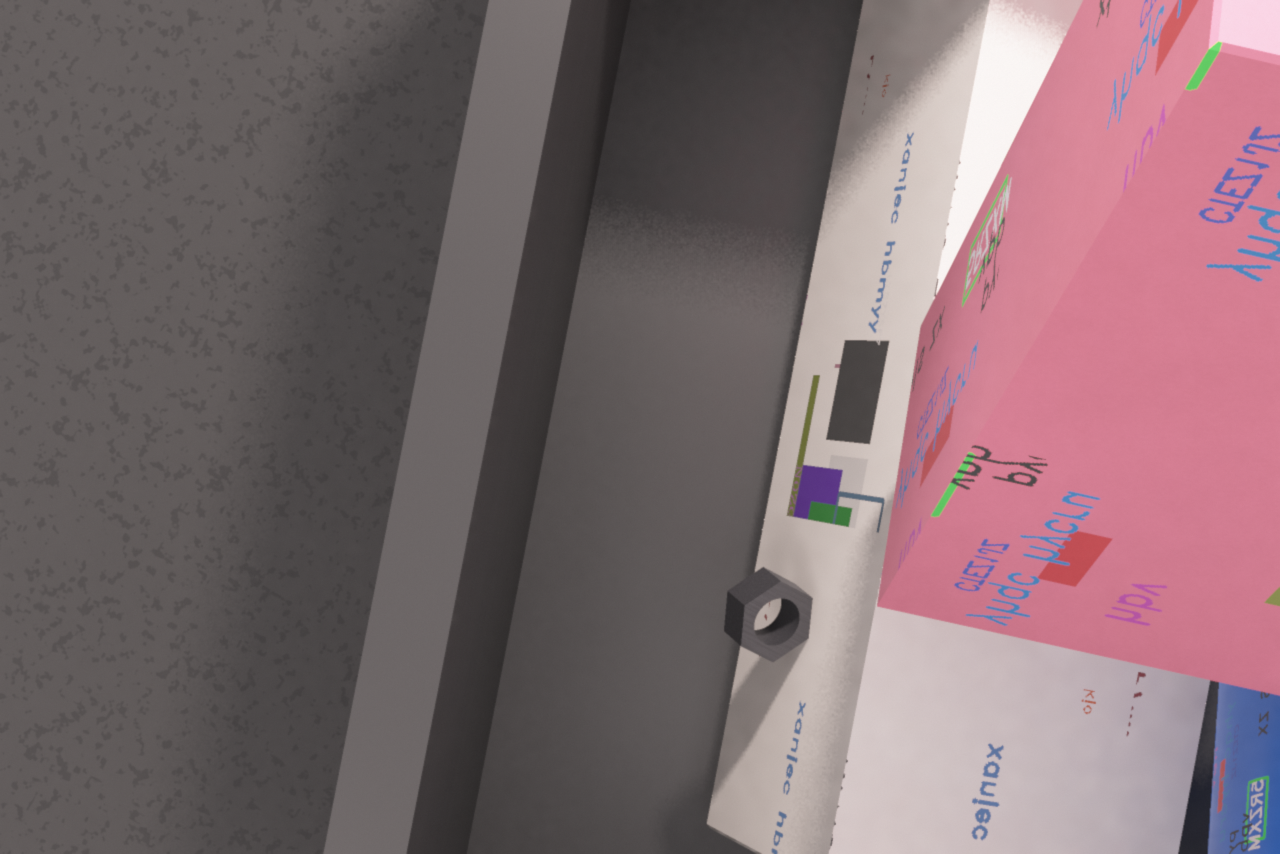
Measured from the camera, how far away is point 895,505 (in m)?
0.469

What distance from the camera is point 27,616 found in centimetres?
62.0

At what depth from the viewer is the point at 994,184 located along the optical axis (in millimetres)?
436

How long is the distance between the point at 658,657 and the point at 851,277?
0.107 meters

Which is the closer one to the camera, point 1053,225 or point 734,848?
point 1053,225

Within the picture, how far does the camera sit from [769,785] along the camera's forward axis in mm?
556

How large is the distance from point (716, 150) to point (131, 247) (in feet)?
0.463

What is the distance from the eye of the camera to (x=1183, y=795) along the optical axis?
0.545 metres

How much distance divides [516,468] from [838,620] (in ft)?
0.240

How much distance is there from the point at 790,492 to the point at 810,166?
86 mm

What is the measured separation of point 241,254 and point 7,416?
6.8 cm

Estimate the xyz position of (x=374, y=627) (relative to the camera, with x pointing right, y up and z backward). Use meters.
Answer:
(-0.046, -0.034, -0.448)

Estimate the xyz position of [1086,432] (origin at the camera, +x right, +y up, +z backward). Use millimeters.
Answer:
(67, -1, -389)

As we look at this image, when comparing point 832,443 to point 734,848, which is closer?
point 832,443

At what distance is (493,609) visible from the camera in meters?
0.546

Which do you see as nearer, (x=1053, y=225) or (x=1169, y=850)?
(x=1053, y=225)

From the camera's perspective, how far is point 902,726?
1.720 feet

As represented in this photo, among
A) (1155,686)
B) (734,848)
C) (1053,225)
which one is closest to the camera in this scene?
(1053,225)

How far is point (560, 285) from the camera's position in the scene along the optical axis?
562mm

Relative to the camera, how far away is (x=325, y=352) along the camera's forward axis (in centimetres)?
62.0

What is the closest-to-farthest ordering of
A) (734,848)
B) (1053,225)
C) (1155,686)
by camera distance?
(1053,225) → (1155,686) → (734,848)

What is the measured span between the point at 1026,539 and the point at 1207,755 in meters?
0.204

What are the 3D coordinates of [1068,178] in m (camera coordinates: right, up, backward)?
(0.061, 0.035, -0.369)
